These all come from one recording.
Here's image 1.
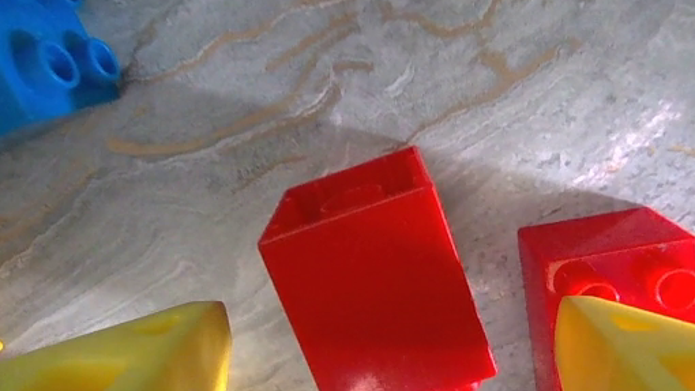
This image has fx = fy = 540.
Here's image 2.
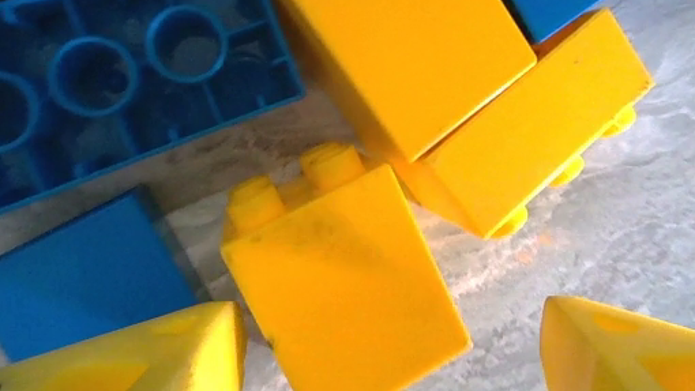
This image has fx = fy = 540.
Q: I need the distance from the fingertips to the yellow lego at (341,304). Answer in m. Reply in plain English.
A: Straight-line range from the fingertips to the yellow lego at (341,304): 0.010 metres.
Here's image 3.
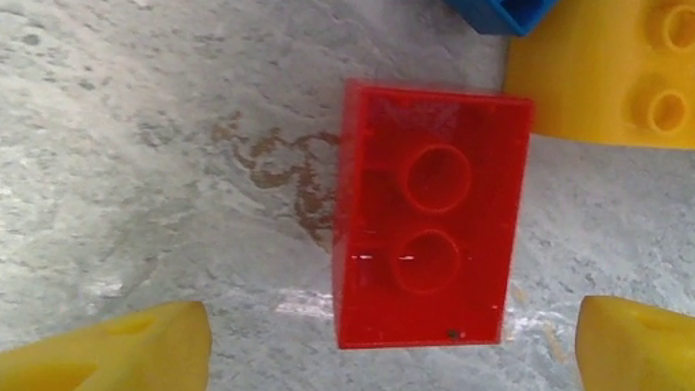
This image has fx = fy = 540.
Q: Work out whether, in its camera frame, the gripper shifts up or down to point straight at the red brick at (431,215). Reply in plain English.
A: As shown by the wrist cam, the gripper reaches the red brick at (431,215) in aim by moving up.
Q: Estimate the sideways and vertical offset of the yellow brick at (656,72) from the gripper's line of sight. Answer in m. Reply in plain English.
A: The sideways and vertical offset from the gripper's axis to the yellow brick at (656,72) is 0.051 metres right and 0.037 metres up.
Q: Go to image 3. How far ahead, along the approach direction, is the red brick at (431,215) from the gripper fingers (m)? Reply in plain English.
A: The fingertips would draw level with the red brick at (431,215) after a forward move of 0.015 metres.
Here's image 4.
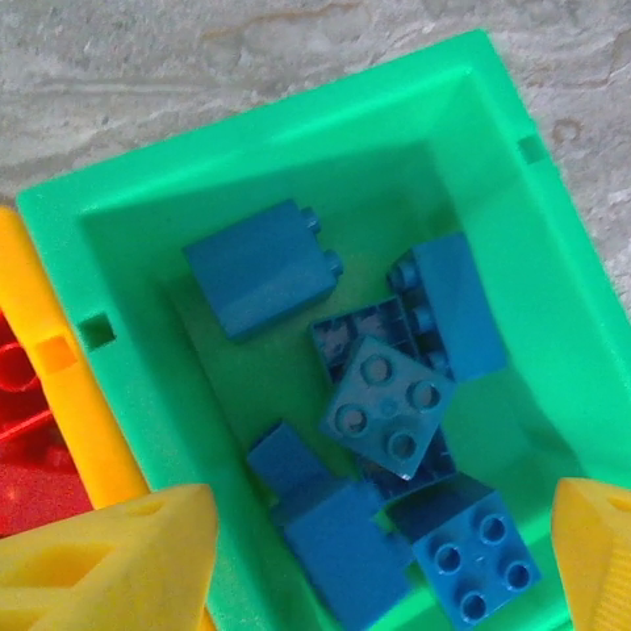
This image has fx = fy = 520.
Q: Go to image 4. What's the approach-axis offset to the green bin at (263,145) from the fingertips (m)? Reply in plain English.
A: In the gripper's forward direction, the gap from the tips to the green bin at (263,145) measures 0.056 metres.
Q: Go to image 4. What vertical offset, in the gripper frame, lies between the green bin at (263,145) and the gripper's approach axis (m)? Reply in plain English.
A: According to the wrist camera, the green bin at (263,145) sits relative to the claw's center line at 0.056 metres up.
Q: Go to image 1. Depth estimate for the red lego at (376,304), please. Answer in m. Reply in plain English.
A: From the lens, the red lego at (376,304) is about 0.093 metres away.
